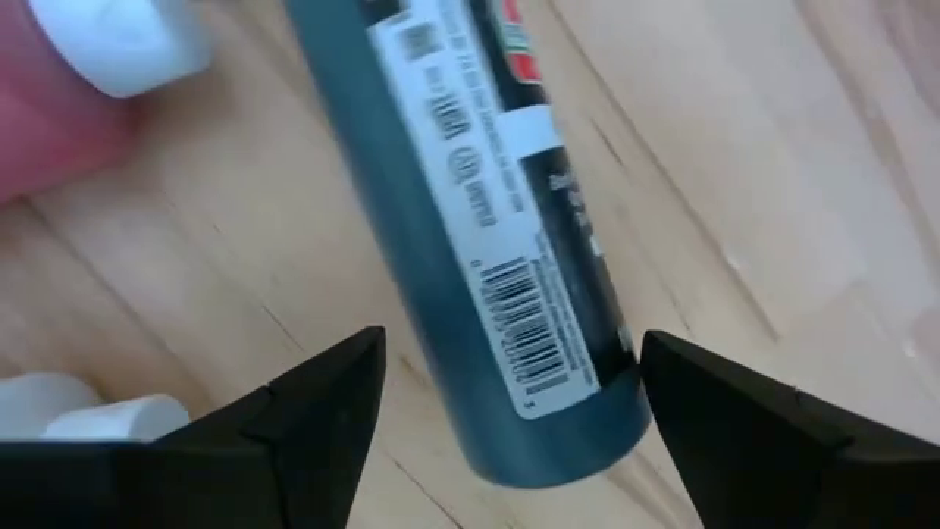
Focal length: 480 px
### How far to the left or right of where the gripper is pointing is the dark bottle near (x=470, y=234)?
10 mm to the left, roughly.

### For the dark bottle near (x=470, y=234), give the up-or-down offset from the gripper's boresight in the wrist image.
Estimate: 30 mm up.

